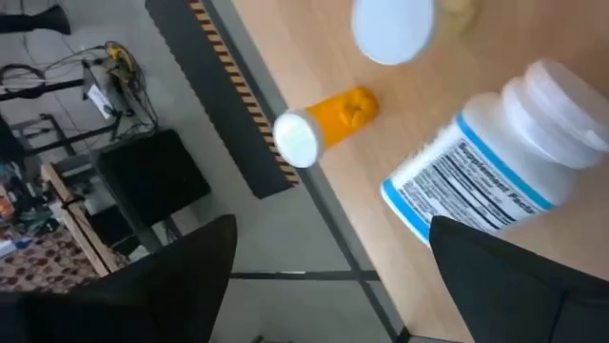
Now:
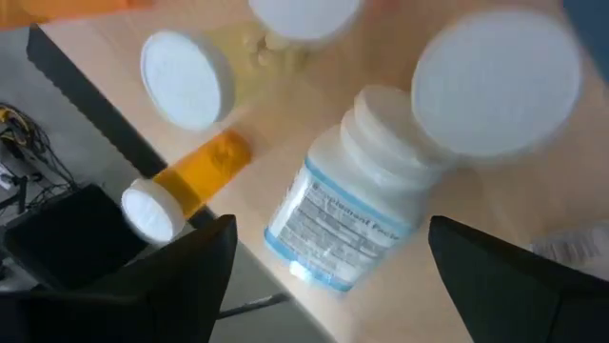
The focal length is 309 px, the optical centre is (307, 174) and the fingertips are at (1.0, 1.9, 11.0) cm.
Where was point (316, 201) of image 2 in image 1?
[456, 160]
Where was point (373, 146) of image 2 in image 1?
[542, 110]
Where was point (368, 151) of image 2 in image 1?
[537, 117]
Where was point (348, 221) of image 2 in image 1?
[484, 185]
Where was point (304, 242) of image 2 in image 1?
[427, 199]
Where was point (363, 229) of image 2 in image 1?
[497, 195]
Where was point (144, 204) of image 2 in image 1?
[296, 128]
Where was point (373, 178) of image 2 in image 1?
[531, 146]
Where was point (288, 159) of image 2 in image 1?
[416, 123]
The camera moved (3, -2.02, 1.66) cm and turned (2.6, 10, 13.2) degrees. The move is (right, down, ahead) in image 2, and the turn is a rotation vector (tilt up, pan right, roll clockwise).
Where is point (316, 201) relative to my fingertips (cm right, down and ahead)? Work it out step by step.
Same point in image 1: (456, 160)
Lens distortion: small
Without the rotation = (456, 160) rotated by (-2.6, -10, -13.2) degrees = (389, 149)
Shift in x = 389 - 316 = 73 px
Pixels from centre = 389 - 307 = 82 px
Depth = (focal length * move right - pixels from centre * move ahead) / shift = (309 * 3 - 82 * 1.66) / 73 = (927 - 136.12) / 73 = 790.88 / 73 = 10.8 cm
Right of the camera = (x - centre x) * depth / focal length = (316 - 307) * 10.8 / 309 = 0.3 cm
Down from the camera = (y - centre y) * depth / focal length = (201 - 174) * 10.8 / 309 = 0.9 cm
From the fingertips = (right, down, depth) - fingertips = (0.3, 0.9, 10.8) - (1.0, 1.9, 11.0) = (-0.7, -1.0, -0.2) cm
Between the fingers? yes
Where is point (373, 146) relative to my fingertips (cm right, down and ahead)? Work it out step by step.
Same point in image 1: (542, 110)
Lens distortion: small
Without the rotation = (542, 110) rotated by (-2.6, -10, -13.2) degrees = (448, 90)
Shift in x = 448 - 373 = 75 px
Pixels from centre = 448 - 307 = 141 px
Depth = (focal length * move right - pixels from centre * move ahead) / shift = (309 * 3 - 141 * 1.66) / 75 = (927 - 234.06) / 75 = 692.94 / 75 = 9.2 cm
Right of the camera = (x - centre x) * depth / focal length = (373 - 307) * 9.2 / 309 = 2.0 cm
Down from the camera = (y - centre y) * depth / focal length = (146 - 174) * 9.2 / 309 = -0.8 cm
From the fingertips = (right, down, depth) - fingertips = (2.0, -0.8, 9.2) - (1.0, 1.9, 11.0) = (1.0, -2.7, -1.8) cm
Between the fingers? no
